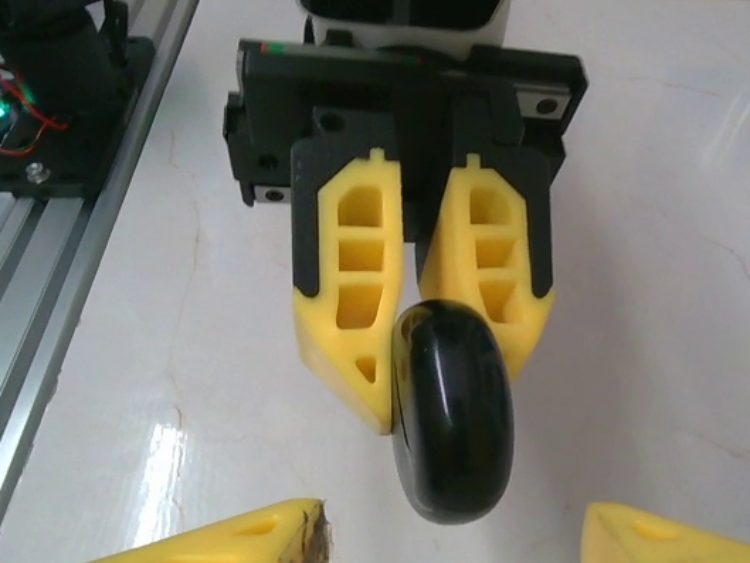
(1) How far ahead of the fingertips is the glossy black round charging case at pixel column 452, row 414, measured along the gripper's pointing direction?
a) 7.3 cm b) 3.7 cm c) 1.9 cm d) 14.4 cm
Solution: c
